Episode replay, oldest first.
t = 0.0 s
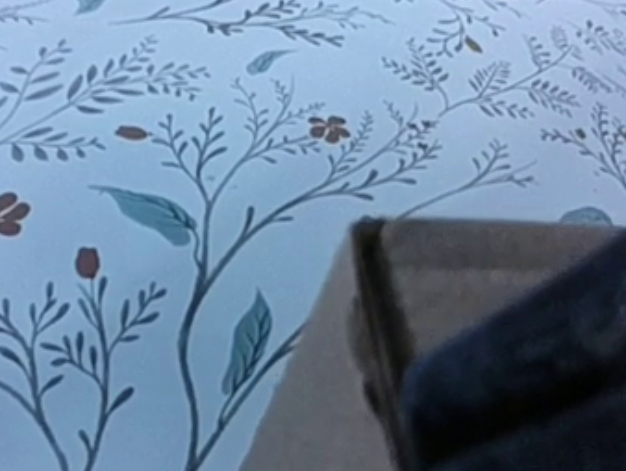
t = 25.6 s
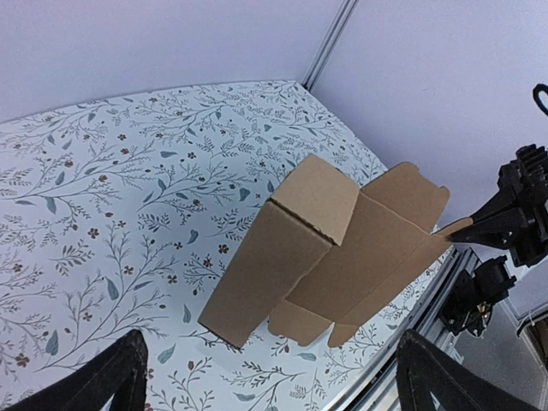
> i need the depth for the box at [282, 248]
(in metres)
0.197 m.
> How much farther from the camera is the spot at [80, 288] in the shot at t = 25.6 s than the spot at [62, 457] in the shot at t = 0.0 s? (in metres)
0.197 m.
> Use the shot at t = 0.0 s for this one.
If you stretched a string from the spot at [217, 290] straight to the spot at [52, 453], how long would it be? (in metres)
0.056 m.
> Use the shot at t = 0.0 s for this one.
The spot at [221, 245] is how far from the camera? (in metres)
0.163 m.
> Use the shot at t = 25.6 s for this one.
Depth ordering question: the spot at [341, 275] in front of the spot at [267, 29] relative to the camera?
Yes.
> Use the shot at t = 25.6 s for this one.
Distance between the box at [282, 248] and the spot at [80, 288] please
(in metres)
0.295 m.
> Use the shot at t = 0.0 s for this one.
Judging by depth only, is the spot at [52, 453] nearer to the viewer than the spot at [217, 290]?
Yes.
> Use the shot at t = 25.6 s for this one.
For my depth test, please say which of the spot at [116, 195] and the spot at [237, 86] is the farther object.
The spot at [237, 86].
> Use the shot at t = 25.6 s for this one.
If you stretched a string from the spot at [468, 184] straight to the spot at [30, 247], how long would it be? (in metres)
0.924 m.
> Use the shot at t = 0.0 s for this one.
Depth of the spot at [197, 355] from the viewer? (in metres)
0.141 m.
